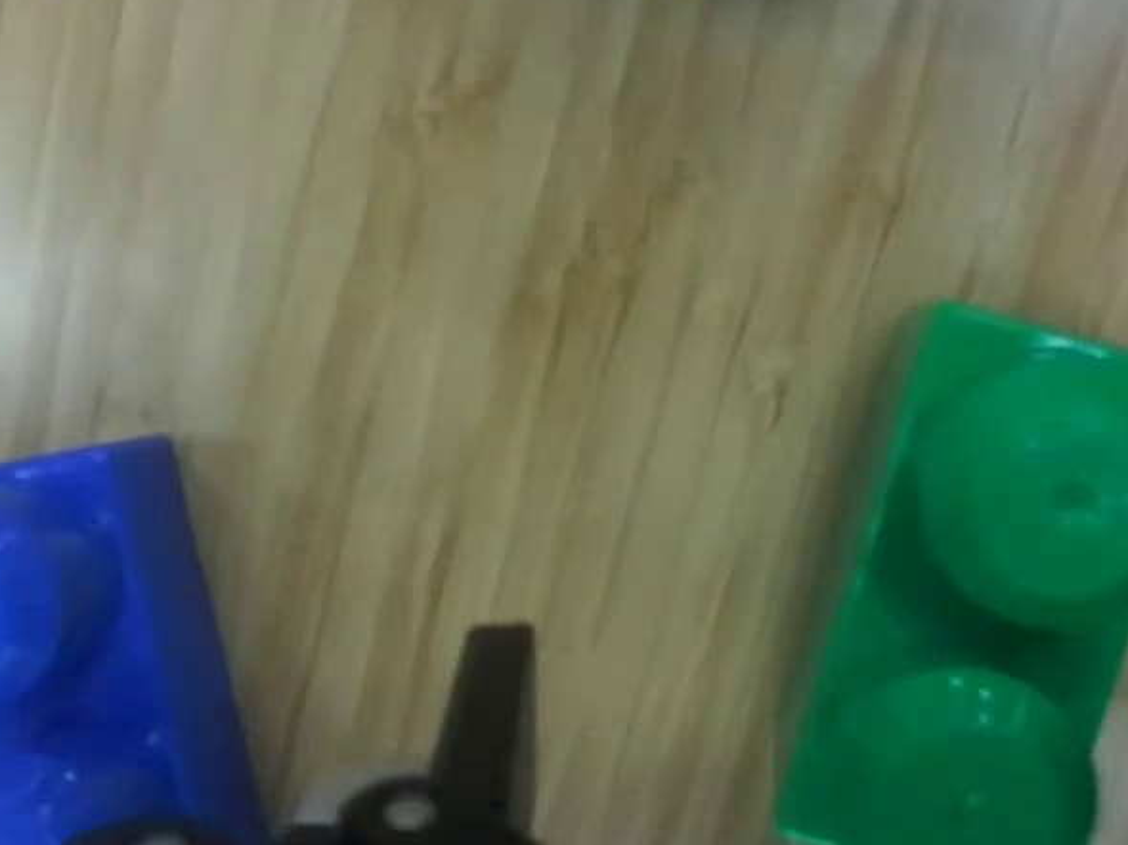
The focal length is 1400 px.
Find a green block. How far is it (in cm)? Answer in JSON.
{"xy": [1033, 492], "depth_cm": 13.3}
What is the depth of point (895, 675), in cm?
15.0
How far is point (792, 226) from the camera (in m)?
0.186
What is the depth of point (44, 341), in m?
0.197
